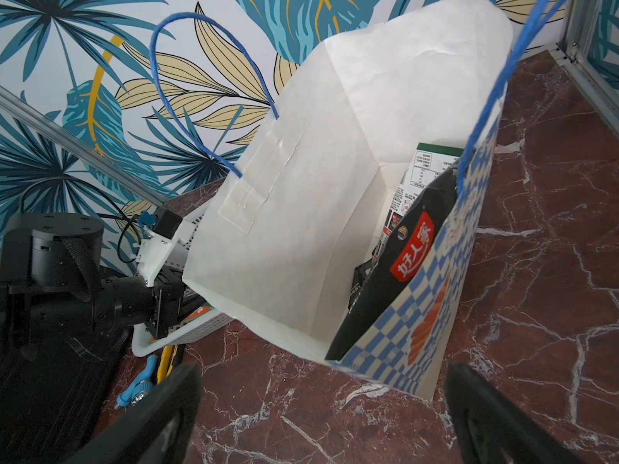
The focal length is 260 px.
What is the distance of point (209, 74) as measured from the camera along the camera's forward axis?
609mm

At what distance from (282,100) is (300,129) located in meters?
0.037

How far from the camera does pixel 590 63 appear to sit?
46.1 centimetres

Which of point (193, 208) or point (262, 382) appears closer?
point (262, 382)

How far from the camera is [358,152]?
0.394 m

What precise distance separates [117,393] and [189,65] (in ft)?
2.313

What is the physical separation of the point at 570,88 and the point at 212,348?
2.552 ft

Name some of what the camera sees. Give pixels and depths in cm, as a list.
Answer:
- red label (398, 273): 16.4 cm

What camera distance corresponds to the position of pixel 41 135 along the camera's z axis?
747 mm

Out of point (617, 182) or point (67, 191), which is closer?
point (617, 182)

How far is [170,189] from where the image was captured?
0.945 metres

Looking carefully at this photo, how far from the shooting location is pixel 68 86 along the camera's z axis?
0.663 m

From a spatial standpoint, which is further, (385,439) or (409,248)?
(385,439)

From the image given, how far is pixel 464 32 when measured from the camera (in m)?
0.213

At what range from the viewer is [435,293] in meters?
0.162

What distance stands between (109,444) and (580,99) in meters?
0.635

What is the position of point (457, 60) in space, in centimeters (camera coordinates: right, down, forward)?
(13.9, -14.9, 23.4)

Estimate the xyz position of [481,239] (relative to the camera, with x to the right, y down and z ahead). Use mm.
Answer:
(255, 10, 374)
